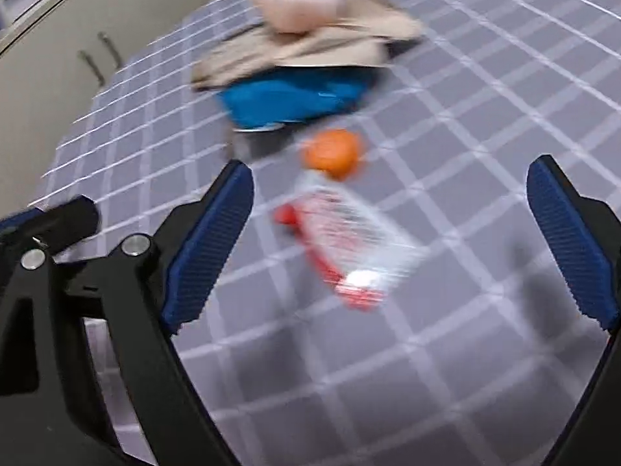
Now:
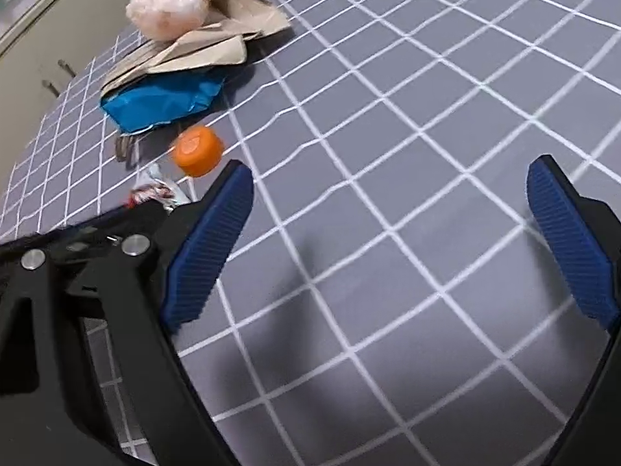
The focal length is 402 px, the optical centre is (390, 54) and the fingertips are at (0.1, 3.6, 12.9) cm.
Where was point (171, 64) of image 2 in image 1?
[304, 59]
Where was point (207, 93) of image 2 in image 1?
[334, 94]
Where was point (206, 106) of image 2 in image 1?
[333, 107]
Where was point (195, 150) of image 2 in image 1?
[333, 154]
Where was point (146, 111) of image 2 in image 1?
[270, 107]
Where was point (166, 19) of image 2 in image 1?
[302, 10]
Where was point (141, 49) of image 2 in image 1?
[245, 38]
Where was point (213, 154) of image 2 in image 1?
[351, 159]
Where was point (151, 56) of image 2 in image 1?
[272, 47]
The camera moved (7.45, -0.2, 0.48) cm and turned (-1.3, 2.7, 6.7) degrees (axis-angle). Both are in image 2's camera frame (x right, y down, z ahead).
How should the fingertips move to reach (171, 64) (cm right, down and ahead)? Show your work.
In image 1: (304, 59)
Lens distortion: too large to triangulate
Depth ≈ 22.0 cm
Right of the camera ≈ -13.4 cm
Down from the camera ≈ 0.6 cm
From the fingertips = (right, down, depth) - fingertips = (-13.4, 0.6, 22.0) - (0.1, 3.6, 12.9) = (-13.5, -3.0, 9.1) cm
Between the fingers? no
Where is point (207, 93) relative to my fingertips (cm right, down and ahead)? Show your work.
In image 1: (334, 94)
Lens distortion: too large to triangulate
Depth ≈ 23.3 cm
Right of the camera ≈ -11.5 cm
Down from the camera ≈ 2.5 cm
From the fingertips = (right, down, depth) - fingertips = (-11.5, 2.5, 23.3) - (0.1, 3.6, 12.9) = (-11.6, -1.1, 10.4) cm
Between the fingers? no
